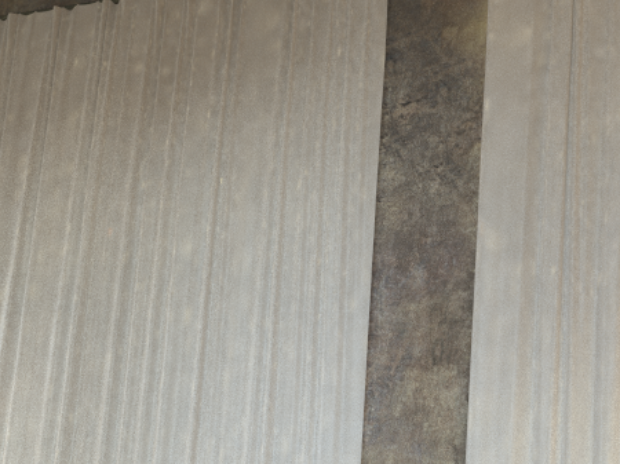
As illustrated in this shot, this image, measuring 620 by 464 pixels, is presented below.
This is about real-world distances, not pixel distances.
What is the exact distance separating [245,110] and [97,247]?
2.00 metres

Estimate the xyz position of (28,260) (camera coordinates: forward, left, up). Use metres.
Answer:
(12.43, 2.90, -0.28)

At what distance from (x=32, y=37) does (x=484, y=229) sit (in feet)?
18.4

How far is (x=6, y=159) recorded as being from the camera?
12947 mm

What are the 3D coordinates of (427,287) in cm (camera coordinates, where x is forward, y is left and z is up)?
(1119, -106, -51)

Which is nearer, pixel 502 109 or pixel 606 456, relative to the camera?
pixel 606 456

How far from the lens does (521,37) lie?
11.8 metres

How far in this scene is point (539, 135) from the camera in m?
11.4

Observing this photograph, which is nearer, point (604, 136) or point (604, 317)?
point (604, 317)

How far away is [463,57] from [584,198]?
1.99m

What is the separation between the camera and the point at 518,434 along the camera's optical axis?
10213mm

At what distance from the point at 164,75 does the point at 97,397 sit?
346 cm

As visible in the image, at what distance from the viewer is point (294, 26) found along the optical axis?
41.2ft

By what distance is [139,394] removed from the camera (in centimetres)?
1138

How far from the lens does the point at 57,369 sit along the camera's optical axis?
1174cm

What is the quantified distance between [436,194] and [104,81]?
3.81m

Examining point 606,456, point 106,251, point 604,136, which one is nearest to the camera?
point 606,456

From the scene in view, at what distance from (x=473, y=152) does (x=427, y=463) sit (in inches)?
117

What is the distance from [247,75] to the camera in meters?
12.5

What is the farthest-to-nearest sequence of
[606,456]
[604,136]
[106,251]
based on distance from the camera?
[106,251]
[604,136]
[606,456]

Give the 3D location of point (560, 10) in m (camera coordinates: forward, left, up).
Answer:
(11.78, -2.24, 1.96)

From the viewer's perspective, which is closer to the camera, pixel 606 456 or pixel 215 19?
pixel 606 456

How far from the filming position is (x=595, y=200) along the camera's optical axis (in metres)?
10.9
